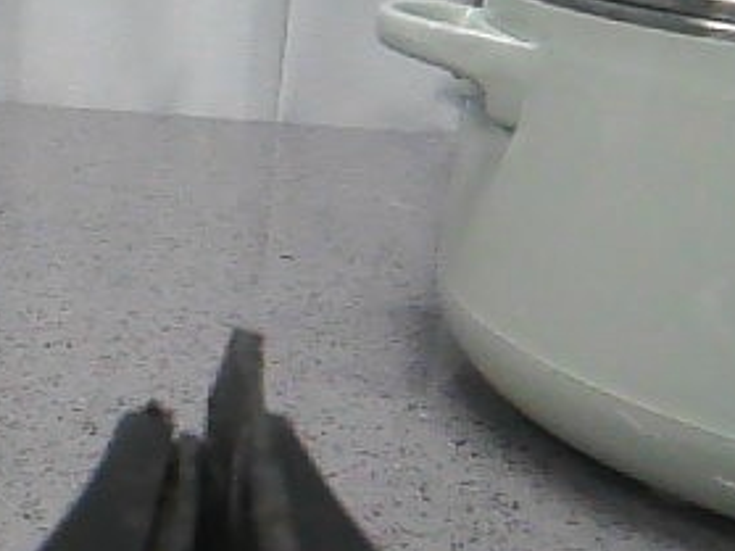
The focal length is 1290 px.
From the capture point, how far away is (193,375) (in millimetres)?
416

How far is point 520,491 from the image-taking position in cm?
36.9

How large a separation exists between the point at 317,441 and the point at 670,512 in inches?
3.87

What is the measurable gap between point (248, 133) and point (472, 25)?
362 mm

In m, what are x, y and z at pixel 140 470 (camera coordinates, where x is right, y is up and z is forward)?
(-0.019, -0.016, 0.107)

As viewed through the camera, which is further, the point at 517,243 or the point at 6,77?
the point at 6,77

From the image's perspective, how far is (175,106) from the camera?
30.86 inches

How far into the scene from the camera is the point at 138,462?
0.359 ft

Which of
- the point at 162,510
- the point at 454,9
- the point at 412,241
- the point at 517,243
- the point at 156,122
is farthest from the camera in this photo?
the point at 156,122

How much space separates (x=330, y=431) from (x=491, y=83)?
0.371ft

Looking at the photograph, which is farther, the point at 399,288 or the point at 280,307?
the point at 399,288

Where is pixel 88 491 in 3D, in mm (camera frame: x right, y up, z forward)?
(-23, -17, 104)

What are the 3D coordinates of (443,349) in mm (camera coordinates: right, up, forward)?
(27, -26, 464)

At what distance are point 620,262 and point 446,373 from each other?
0.11 meters

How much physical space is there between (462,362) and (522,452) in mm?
67

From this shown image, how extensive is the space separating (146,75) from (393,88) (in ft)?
0.50

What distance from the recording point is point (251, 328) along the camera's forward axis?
1.516ft

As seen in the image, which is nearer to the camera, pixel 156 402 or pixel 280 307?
pixel 156 402

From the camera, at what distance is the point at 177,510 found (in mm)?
109

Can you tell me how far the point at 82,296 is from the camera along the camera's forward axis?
1.556ft

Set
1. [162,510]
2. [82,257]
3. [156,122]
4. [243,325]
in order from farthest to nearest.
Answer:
1. [156,122]
2. [82,257]
3. [243,325]
4. [162,510]

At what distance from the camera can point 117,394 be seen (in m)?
0.40

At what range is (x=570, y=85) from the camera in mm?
350
